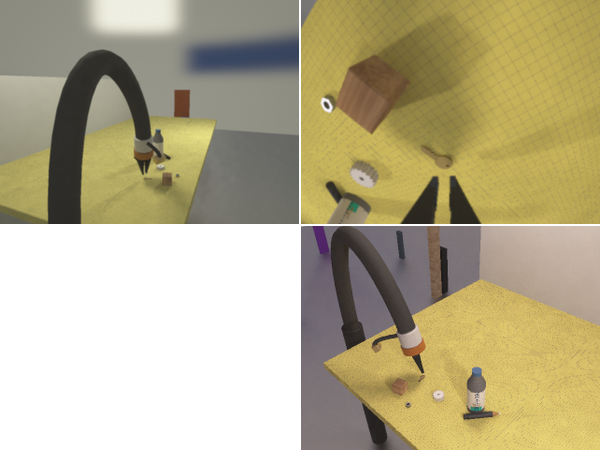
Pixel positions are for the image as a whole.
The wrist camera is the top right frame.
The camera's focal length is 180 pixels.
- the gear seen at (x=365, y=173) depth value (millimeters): 198
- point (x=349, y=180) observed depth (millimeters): 247
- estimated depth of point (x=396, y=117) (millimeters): 165
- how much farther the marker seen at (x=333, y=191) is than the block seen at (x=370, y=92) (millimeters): 150
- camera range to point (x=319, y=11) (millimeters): 120
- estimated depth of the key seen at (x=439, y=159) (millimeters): 180
